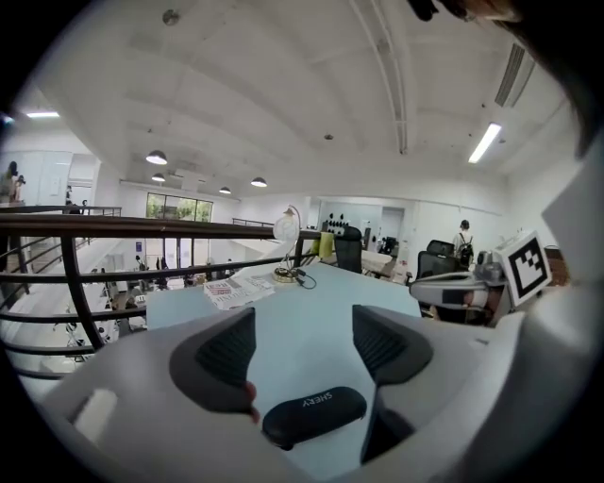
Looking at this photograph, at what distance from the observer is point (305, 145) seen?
3.68 metres

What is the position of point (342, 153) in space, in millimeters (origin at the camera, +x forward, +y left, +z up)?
(3731, -1079, 2520)

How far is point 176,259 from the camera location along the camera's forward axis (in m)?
4.88

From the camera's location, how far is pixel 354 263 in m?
1.64

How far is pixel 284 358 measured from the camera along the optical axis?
267mm

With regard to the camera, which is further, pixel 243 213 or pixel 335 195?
pixel 243 213

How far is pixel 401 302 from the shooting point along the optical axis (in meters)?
0.60

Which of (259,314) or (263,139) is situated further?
(263,139)

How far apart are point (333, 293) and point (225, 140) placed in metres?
4.81

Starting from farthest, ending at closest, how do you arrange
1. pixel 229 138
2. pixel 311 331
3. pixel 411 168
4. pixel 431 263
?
pixel 229 138, pixel 411 168, pixel 431 263, pixel 311 331

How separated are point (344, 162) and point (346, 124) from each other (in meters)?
1.19

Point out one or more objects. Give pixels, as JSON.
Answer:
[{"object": "case", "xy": [314, 415]}]

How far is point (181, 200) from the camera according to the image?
177.93 inches

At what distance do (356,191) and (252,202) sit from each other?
13.732 feet

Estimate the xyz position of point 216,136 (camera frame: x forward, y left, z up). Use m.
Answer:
(3.120, 2.505, 2.917)

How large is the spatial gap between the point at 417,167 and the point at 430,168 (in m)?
0.34

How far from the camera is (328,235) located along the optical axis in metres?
1.53

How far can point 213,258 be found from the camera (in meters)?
6.50
